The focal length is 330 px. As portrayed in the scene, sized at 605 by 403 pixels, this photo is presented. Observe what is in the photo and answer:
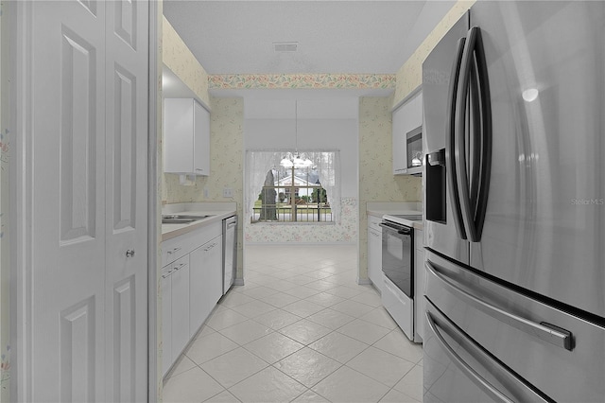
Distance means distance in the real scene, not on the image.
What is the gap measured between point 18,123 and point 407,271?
91.4 inches

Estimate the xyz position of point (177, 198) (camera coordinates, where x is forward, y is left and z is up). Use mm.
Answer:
(3709, 1424, 38)

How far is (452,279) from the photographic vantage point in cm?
110

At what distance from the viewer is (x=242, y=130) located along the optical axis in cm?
401

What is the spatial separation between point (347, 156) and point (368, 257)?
3.42 meters

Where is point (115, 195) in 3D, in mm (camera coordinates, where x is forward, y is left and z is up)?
(1153, 660, 22)

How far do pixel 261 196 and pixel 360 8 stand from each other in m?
5.23

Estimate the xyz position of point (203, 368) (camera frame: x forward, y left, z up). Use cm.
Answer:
(207, 63, -106)

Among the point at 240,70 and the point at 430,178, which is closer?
the point at 430,178

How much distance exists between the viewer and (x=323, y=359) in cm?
219

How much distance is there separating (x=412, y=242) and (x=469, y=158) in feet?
5.05

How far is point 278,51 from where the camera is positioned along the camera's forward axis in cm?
325

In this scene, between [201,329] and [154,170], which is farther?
[201,329]

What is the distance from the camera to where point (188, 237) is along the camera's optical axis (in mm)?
2230

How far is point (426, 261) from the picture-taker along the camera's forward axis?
1377 millimetres

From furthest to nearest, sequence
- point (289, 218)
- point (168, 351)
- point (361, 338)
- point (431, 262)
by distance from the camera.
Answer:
point (289, 218) → point (361, 338) → point (168, 351) → point (431, 262)

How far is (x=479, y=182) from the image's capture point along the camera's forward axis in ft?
3.02

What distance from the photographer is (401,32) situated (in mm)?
2883

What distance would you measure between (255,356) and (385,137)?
2949mm

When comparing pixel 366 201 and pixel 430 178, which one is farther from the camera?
pixel 366 201

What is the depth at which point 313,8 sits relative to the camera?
2521 millimetres

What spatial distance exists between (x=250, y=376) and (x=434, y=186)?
1.56 m

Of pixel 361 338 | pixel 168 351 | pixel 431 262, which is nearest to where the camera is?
pixel 431 262
